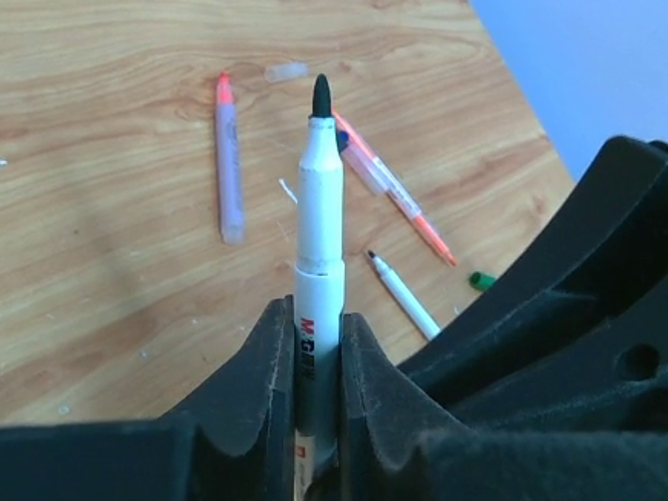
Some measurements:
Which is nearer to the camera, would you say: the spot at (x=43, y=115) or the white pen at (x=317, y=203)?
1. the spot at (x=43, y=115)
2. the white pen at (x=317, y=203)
2. the white pen at (x=317, y=203)
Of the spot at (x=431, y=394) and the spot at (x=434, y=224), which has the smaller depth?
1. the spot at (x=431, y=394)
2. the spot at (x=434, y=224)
1. the spot at (x=431, y=394)
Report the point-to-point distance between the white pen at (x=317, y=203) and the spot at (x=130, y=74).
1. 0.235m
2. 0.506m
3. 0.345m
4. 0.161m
1. 0.235m
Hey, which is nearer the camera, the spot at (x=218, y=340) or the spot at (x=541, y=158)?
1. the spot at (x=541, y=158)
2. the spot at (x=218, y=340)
2. the spot at (x=218, y=340)
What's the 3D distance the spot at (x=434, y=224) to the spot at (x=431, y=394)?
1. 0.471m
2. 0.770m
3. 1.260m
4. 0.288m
4. 0.288m
